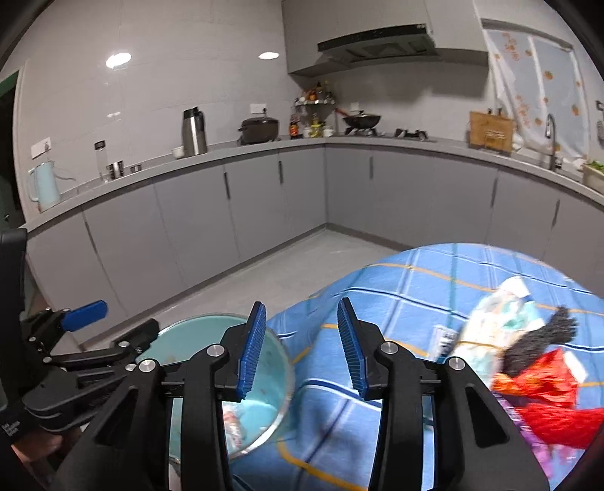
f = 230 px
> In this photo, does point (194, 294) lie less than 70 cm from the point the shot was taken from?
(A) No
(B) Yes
A
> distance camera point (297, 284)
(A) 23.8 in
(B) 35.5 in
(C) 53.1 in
C
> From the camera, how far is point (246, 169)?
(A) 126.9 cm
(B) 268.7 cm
A
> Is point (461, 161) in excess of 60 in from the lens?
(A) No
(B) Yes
A
